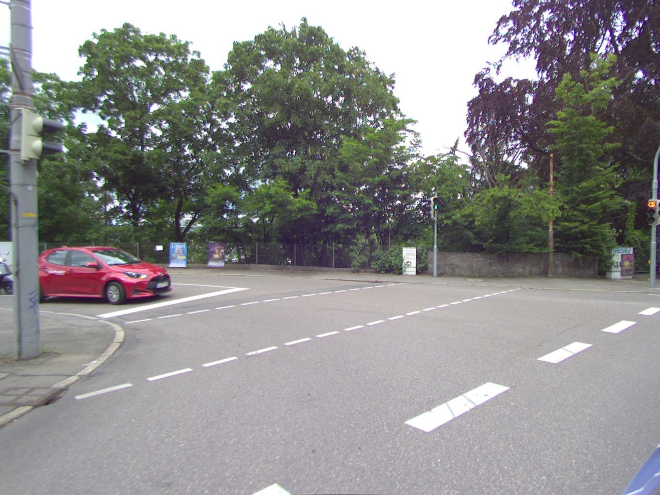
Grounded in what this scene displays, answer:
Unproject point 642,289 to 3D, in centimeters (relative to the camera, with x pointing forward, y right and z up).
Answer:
(1399, 1094, -141)

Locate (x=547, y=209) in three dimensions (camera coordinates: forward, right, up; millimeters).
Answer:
(15144, 8191, 1367)

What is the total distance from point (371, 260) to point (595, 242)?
9618 mm

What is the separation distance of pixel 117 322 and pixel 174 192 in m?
15.6

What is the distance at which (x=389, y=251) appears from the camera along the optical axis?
1824 cm

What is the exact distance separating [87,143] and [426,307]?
69.5 feet

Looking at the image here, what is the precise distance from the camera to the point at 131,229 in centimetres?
2189

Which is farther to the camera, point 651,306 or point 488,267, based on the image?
point 488,267

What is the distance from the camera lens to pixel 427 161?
71.5 ft

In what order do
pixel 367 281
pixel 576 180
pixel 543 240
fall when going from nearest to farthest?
1. pixel 367 281
2. pixel 543 240
3. pixel 576 180

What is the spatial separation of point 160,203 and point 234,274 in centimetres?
959

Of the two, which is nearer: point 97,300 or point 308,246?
point 97,300

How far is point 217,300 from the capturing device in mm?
11212

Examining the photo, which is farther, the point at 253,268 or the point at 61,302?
the point at 253,268

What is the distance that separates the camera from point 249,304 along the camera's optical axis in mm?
10485

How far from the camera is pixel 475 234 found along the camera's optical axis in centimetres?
1771

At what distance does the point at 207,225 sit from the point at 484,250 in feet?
44.7

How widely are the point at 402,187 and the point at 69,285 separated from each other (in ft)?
42.2

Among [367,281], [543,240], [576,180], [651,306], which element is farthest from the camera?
[576,180]

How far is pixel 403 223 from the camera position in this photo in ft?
64.0

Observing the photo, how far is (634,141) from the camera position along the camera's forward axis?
2035 centimetres

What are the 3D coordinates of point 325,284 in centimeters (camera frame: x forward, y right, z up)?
(1504, -16, -128)

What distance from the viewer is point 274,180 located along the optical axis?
1876cm
